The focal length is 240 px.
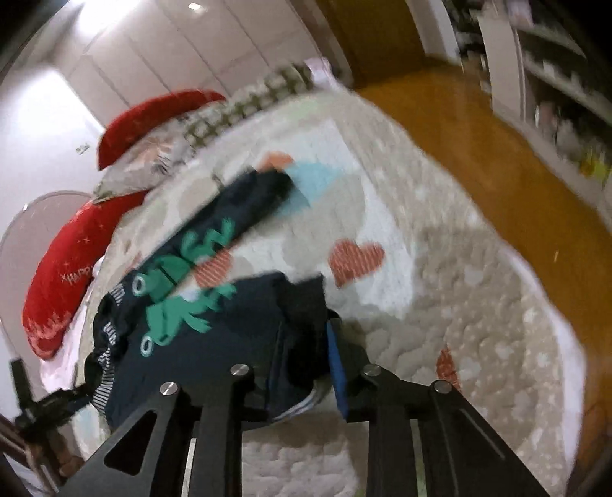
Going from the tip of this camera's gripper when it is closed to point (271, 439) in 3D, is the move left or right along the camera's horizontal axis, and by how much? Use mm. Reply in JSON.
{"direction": "left", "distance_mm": 23}

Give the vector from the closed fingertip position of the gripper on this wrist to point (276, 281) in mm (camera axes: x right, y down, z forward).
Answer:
(-19, -24, 32)

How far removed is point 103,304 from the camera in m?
0.317

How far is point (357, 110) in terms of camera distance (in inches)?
13.17

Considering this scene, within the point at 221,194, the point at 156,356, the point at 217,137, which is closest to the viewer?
the point at 156,356

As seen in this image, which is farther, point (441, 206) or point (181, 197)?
point (181, 197)

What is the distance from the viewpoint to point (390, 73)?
65.98 inches

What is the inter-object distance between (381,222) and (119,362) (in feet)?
1.284

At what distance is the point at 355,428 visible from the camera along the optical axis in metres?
0.116

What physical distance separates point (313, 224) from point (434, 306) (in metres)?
0.132

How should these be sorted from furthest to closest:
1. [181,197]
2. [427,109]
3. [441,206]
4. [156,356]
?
[427,109], [181,197], [156,356], [441,206]

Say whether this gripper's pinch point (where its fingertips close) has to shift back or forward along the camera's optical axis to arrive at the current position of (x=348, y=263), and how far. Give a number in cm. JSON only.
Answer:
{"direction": "forward", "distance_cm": 5.4}

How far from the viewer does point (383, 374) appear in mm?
75

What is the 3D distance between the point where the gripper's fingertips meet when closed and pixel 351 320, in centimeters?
4.4

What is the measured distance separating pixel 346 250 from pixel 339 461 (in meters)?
0.158

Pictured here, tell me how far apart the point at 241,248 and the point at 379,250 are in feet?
0.480

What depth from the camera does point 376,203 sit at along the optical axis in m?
0.201

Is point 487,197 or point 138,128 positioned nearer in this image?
point 138,128

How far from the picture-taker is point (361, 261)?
0.588 ft

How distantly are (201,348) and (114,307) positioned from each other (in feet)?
0.781

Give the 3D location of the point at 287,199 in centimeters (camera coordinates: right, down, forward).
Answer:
(-1.7, -7.2, 25.8)

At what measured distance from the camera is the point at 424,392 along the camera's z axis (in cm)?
6.7

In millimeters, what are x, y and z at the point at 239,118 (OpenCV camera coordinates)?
(-174, -404, 550)

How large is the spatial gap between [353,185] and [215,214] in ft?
0.540

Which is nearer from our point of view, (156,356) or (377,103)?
(156,356)

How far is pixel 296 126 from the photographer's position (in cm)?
35.8

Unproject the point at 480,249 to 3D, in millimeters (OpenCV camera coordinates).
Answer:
(138, -11, 143)
